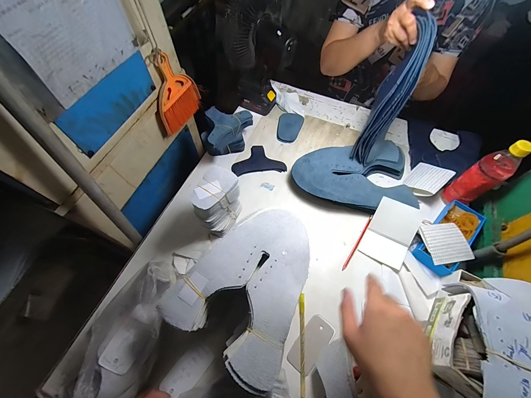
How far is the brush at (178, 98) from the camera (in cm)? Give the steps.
Edges: (163, 52), (168, 136)
Real span across the view ≈ 23.2 cm
Span in pixels = √((168 - 163)² + (136 - 52)²) = 84 px
Focal length ≈ 240 px
Distance = focal length · real span / span in pixels = 240 · 23.2 / 84 = 66.3 cm
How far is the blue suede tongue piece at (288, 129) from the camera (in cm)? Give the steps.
Edges: (289, 113), (289, 143)
Real span across the view ≈ 9.2 cm
Span in pixels = 143 - 113 = 30 px
Distance = focal length · real span / span in pixels = 240 · 9.2 / 30 = 73.6 cm
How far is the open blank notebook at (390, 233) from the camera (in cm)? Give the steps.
Edges: (403, 203), (377, 261)
Real span across the view ≈ 15.1 cm
Span in pixels = √((403 - 377)² + (261 - 203)²) = 64 px
Distance = focal length · real span / span in pixels = 240 · 15.1 / 64 = 56.6 cm
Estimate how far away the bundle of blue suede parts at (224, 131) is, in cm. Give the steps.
Edges: (205, 119), (253, 119)
Real span across the view ≈ 12.9 cm
Span in pixels = 253 - 205 = 48 px
Distance = focal length · real span / span in pixels = 240 · 12.9 / 48 = 64.5 cm
